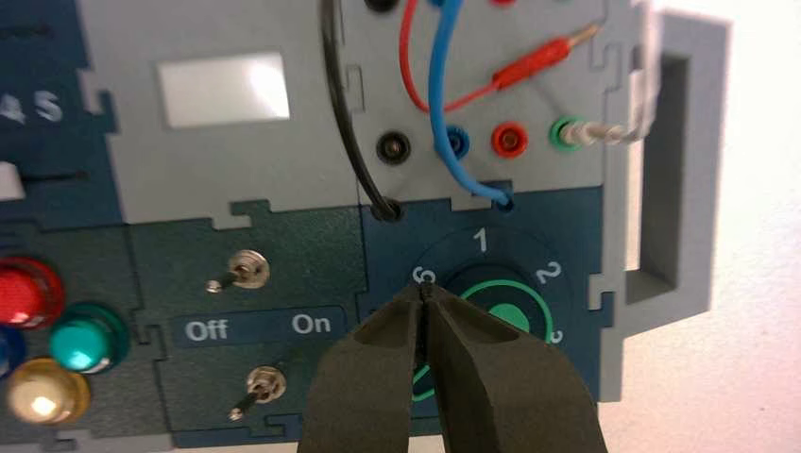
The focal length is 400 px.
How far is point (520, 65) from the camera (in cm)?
14.5
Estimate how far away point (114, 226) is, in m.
0.168
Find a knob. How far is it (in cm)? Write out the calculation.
Position in the image: (510, 309)
Edge pixels: (463, 267), (551, 316)
Size in the image = sqrt((551 - 463)^2 + (316 - 267)^2) = 101 px
True size: about 3.8 cm
Depth = focal length * true size / size in the image = 400 * 3.8 / 101 = 15.0 cm
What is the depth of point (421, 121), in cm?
15.8
